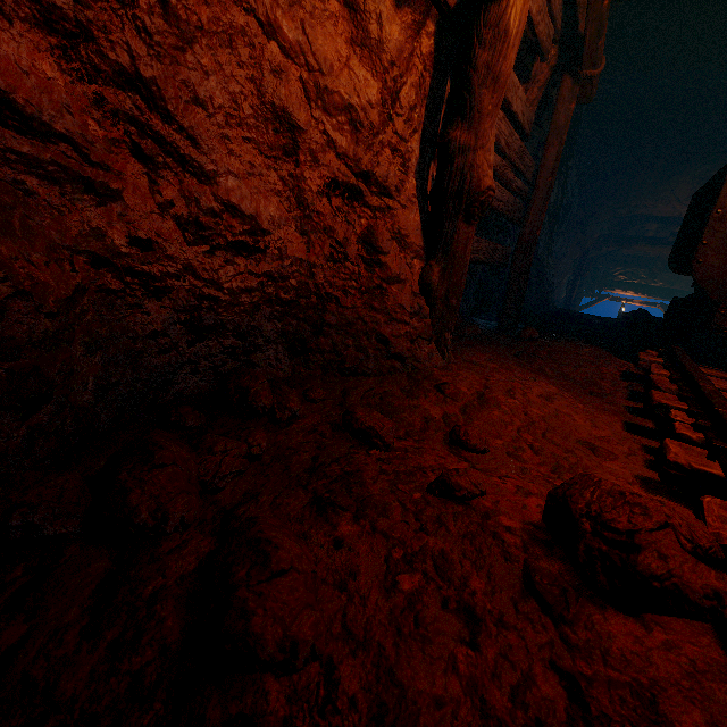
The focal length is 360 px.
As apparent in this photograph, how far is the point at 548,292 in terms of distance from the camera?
742cm

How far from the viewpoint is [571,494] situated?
3.21ft

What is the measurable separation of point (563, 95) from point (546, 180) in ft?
2.82

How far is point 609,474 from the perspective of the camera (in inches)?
60.9

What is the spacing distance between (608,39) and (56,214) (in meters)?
8.10

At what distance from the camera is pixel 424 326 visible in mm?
2525

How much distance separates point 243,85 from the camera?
164 centimetres

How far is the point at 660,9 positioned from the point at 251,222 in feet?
24.1

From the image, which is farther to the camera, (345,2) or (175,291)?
(345,2)

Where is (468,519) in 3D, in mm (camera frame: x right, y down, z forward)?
(309, 459, 1068)

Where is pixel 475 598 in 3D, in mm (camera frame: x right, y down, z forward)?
(246, 516, 800)

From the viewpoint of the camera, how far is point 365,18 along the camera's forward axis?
6.08 feet

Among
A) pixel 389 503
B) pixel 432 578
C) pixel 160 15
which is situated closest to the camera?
pixel 432 578

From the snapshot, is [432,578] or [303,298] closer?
[432,578]

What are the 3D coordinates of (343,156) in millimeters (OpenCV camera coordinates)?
(-114, -1191, 2088)

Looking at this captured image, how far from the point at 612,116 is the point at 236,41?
931 cm

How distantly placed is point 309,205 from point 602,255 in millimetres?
14616

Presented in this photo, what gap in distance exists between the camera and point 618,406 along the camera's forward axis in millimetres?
2615

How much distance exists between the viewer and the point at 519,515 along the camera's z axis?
112 centimetres

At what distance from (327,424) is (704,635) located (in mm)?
1345

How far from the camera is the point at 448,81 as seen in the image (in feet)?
8.50

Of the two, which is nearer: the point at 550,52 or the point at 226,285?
the point at 226,285

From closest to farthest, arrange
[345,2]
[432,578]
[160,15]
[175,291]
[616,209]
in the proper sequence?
[432,578] < [160,15] < [175,291] < [345,2] < [616,209]
